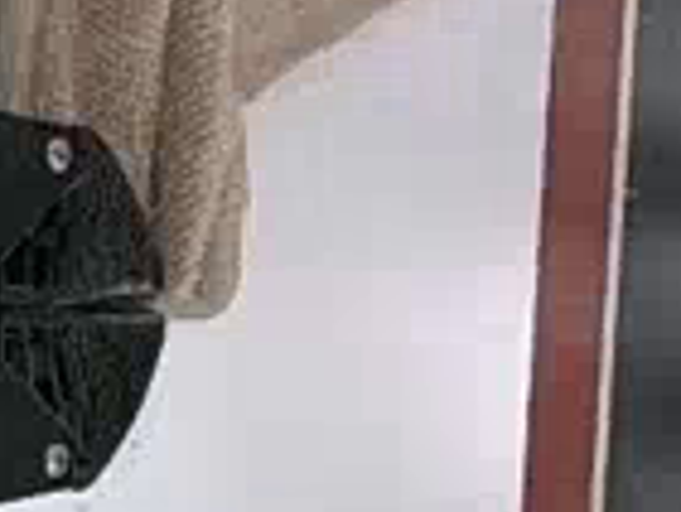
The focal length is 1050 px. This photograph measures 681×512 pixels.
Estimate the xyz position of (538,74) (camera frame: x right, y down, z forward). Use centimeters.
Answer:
(9.6, -8.7, 49.8)

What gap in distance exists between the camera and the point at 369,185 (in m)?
0.389

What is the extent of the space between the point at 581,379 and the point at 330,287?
8.825ft

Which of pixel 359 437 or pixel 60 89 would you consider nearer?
pixel 60 89

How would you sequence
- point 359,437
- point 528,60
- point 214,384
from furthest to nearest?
point 528,60
point 359,437
point 214,384

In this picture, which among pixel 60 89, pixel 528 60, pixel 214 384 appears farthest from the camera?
pixel 528 60

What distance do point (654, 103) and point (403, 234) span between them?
306.9 cm

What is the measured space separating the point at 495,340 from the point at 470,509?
78 millimetres

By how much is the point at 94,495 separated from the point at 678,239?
140.49 inches

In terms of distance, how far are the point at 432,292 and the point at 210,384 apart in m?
0.131

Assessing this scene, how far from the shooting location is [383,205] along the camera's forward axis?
39.8 cm

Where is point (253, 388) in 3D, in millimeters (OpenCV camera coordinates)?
(-26, 43, 344)

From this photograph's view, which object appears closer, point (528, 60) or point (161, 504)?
point (161, 504)

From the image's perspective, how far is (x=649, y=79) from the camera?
10.594 feet

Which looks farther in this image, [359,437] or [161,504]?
[359,437]

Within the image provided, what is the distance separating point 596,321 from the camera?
3.003 metres

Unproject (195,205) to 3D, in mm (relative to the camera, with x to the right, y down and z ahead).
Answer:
(-37, -13, 292)

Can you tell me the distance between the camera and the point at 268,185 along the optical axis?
1.123ft

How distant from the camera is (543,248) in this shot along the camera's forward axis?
2691 mm

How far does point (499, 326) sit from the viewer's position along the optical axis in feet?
1.586

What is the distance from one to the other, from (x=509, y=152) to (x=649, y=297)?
3.086 metres

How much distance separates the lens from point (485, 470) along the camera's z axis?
1.579 feet

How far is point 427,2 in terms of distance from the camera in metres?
0.413
